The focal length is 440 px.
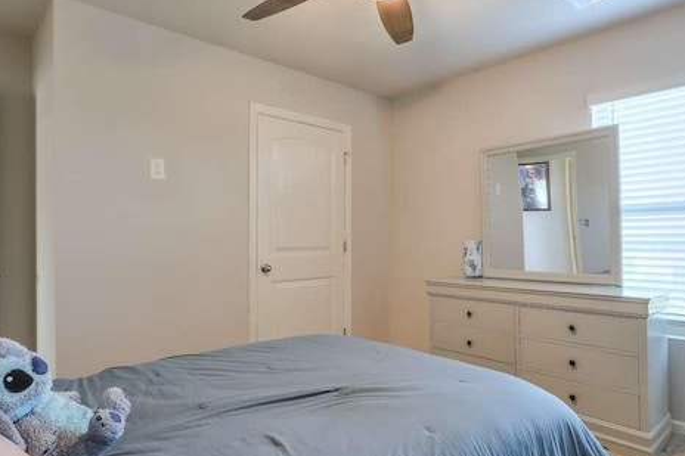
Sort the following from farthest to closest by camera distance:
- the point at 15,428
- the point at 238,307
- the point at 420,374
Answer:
the point at 238,307, the point at 420,374, the point at 15,428

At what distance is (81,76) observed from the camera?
8.35ft

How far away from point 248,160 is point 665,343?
9.23 feet

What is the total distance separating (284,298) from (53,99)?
180cm

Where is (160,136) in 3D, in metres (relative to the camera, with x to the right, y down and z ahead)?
(-1.08, -0.55, 2.79)

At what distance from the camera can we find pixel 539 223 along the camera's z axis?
9.32 ft

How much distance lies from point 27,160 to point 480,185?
3043mm

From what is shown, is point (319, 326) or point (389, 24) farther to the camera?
point (319, 326)

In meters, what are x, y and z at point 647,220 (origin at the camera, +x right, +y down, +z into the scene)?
(1.84, -0.04, 2.48)

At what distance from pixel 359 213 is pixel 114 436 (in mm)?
2992

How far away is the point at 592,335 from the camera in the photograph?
223 centimetres

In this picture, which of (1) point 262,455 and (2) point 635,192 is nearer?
(1) point 262,455

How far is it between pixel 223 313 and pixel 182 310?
27 cm

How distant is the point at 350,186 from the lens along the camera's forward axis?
12.2 feet

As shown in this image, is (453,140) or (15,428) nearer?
(15,428)

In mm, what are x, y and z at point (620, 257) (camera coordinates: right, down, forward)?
(1656, 176, 2448)

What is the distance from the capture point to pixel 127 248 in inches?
104

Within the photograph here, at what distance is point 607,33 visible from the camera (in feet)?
8.51

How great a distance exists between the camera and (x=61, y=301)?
2444 millimetres

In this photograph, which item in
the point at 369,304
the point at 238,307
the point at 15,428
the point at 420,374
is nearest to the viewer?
the point at 15,428

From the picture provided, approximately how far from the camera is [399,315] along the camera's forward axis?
394 centimetres

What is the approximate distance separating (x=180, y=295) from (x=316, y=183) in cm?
130

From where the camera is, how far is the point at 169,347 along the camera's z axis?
278 centimetres
